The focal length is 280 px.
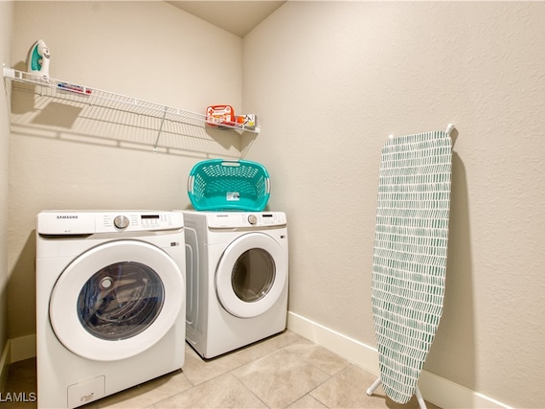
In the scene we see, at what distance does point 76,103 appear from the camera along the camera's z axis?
1.78 metres

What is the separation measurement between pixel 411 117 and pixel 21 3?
225 centimetres

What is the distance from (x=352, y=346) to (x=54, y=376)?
4.62 feet

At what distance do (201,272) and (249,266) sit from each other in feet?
1.06

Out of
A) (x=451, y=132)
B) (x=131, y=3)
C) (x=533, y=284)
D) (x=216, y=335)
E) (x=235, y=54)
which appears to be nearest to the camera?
(x=533, y=284)

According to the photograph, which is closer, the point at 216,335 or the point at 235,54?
the point at 216,335

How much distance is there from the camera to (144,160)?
2028mm

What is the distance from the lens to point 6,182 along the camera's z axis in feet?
4.81

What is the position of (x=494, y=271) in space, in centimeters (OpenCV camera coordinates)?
(89, 27, 111)

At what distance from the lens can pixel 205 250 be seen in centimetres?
157

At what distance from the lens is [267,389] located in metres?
1.34

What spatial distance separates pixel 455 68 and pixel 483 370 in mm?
1287

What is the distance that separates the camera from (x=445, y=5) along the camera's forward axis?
1.27 metres

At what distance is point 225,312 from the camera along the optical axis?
1.61m

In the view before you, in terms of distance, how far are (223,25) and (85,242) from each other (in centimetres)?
213

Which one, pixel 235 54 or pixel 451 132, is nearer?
pixel 451 132

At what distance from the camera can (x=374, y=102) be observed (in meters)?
1.53

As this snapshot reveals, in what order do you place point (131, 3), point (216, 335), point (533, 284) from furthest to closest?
1. point (131, 3)
2. point (216, 335)
3. point (533, 284)

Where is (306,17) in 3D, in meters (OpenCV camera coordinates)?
(0.23, -1.30, 1.94)

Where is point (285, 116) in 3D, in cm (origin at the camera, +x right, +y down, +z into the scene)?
(10, -66, 208)

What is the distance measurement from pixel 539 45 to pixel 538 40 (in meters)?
0.02

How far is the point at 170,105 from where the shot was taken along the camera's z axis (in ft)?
7.03

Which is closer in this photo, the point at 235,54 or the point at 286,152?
the point at 286,152
